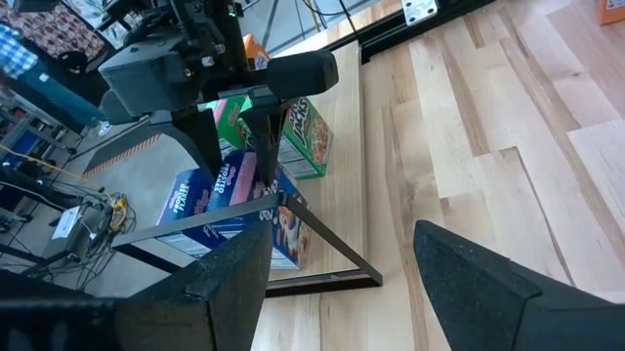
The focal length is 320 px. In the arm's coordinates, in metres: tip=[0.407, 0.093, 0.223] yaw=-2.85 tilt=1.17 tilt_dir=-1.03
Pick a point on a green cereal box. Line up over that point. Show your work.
Green cereal box: at (307, 133)
Going straight down, the gripper lands: below the picture
Error right in the picture ≈ -0.091 m
Error up in the picture ≈ 0.234 m
Picture right, in the arm's axes = (cos(yaw), sin(yaw)) = (cos(-2.85), sin(-2.85)) = (-0.958, -0.287)
Picture up, in the arm's axes = (-sin(yaw), cos(yaw)) = (0.287, -0.958)
Move = error right × picture right + error up × picture up = -0.091 × (-0.958, -0.287) + 0.234 × (0.287, -0.958) = (0.154, -0.198) m
New position = tip + move = (0.407, 0.093) + (0.154, -0.198) = (0.561, -0.105) m
Length of the move = √(0.154² + (-0.198)²) = 0.251 m
Lined up to begin with (within 0.02 m)? 0.251 ≥ 0.02, so no
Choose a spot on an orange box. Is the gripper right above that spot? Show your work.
Orange box: at (608, 15)
Going straight down, the gripper lands: below the picture
Error right in the picture ≈ 0.253 m
Error up in the picture ≈ 0.314 m
Picture right, in the arm's axes = (cos(yaw), sin(yaw)) = (cos(-2.85), sin(-2.85)) = (-0.958, -0.287)
Picture up, in the arm's axes = (-sin(yaw), cos(yaw)) = (0.287, -0.958)
Move = error right × picture right + error up × picture up = 0.253 × (-0.958, -0.287) + 0.314 × (0.287, -0.958) = (-0.152, -0.373) m
New position = tip + move = (0.407, 0.093) + (-0.152, -0.373) = (0.255, -0.280) m
Length of the move = √((-0.152)² + (-0.373)²) = 0.403 m
Lined up (within 0.02 m)? 0.403 ≥ 0.02, so no
